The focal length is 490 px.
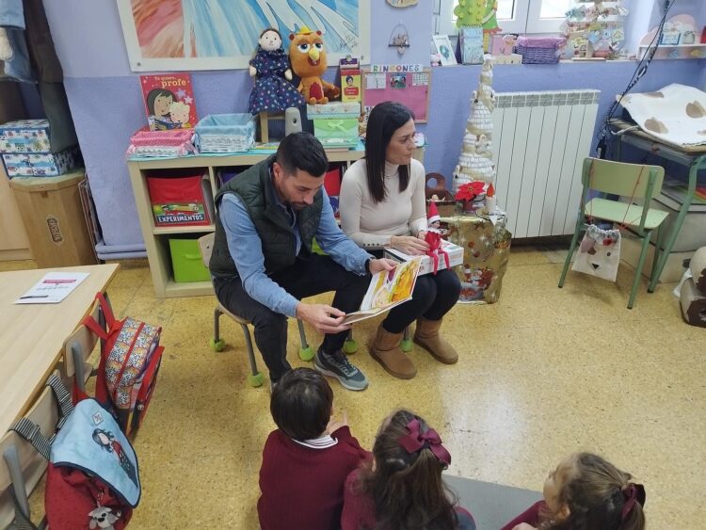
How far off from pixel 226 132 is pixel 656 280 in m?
2.35

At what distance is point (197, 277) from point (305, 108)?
1075 mm

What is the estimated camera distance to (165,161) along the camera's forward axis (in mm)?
2336

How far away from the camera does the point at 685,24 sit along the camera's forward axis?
274 cm

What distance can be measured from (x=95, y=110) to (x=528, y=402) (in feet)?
8.17

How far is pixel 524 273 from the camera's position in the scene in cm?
289

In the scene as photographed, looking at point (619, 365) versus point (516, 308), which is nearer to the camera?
point (619, 365)

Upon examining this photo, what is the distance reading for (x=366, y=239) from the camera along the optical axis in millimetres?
2049

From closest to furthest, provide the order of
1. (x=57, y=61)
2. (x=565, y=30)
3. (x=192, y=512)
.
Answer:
1. (x=192, y=512)
2. (x=57, y=61)
3. (x=565, y=30)

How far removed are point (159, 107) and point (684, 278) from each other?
279 cm

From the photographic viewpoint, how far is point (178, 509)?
1.52 meters

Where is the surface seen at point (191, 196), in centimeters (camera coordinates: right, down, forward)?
(-81, -35, 249)

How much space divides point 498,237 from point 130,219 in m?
2.03

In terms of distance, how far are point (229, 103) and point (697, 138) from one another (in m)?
2.40

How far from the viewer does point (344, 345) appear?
2.26 metres

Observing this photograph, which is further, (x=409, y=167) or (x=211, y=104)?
(x=211, y=104)

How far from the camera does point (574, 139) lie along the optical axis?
279 cm

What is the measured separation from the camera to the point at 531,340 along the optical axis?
7.55 ft

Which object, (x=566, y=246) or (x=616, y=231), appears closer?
(x=616, y=231)

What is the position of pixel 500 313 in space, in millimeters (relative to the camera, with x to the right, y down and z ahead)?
(749, 244, 2516)

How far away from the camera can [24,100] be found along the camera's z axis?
2.88 meters

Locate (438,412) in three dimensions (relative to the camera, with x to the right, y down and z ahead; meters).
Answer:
(0.33, 0.57, 1.89)

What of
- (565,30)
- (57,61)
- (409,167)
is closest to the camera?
(409,167)
